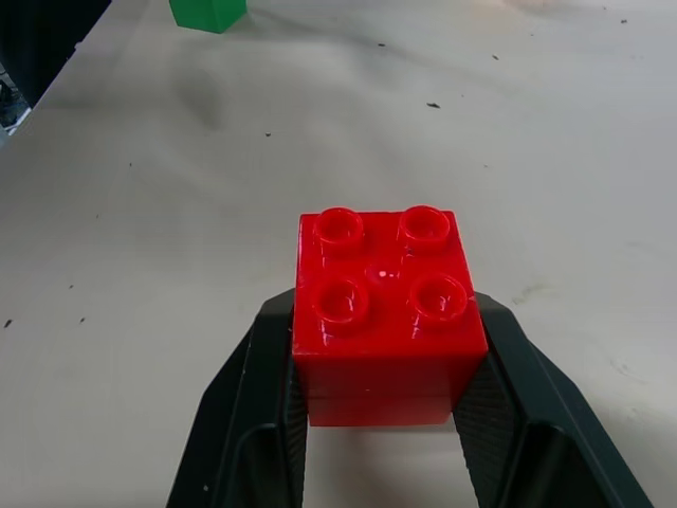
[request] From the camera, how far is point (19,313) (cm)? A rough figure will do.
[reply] 12 centimetres
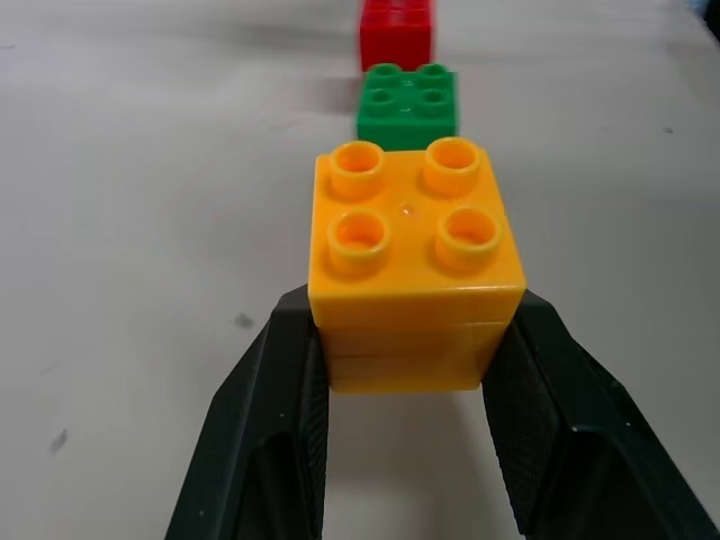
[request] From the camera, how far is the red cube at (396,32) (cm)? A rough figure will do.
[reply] 17 centimetres
